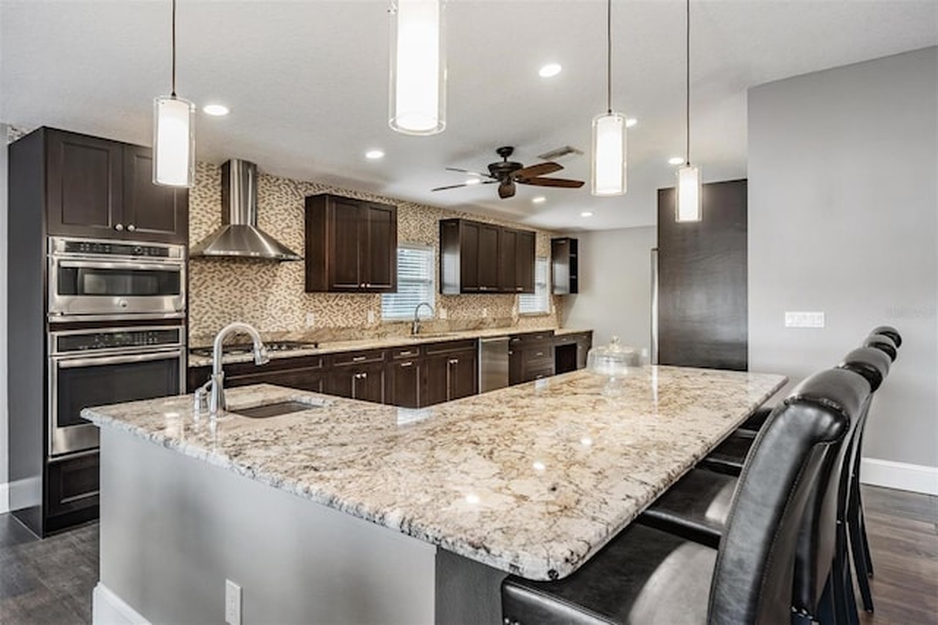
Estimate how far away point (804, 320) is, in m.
3.449
